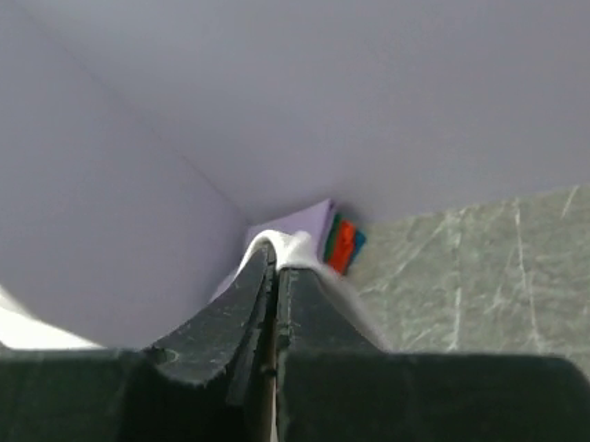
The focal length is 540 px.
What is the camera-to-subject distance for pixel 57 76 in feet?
3.090

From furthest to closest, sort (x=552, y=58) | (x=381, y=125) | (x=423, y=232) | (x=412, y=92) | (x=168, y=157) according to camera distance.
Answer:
(x=168, y=157), (x=423, y=232), (x=381, y=125), (x=412, y=92), (x=552, y=58)

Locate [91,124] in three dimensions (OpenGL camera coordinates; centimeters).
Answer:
(-37.0, 17.6, -98.1)

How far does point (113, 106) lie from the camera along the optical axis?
3.344 feet

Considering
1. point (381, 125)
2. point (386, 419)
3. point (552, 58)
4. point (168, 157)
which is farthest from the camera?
point (168, 157)

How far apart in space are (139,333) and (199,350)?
38.12 inches

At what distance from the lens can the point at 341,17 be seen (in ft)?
2.372

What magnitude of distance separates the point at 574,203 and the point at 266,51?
50.8 cm

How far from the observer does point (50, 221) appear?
905 millimetres

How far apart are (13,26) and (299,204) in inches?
23.75

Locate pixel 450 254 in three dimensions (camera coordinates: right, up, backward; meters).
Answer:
(0.249, -0.053, -0.873)

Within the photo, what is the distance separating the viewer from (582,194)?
783 millimetres

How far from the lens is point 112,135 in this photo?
1010 millimetres

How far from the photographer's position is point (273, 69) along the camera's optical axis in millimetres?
842

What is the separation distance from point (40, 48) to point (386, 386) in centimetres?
104.1

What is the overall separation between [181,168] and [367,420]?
1.118 meters

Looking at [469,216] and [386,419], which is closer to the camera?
[386,419]

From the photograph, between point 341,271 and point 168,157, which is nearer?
point 341,271

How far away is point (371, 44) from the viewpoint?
741 millimetres

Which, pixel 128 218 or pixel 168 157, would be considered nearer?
pixel 128 218

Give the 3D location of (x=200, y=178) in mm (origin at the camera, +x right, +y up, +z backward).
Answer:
(-199, 91, -1146)

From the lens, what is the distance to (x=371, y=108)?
83.3 centimetres

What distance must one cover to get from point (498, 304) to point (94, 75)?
31.70 inches
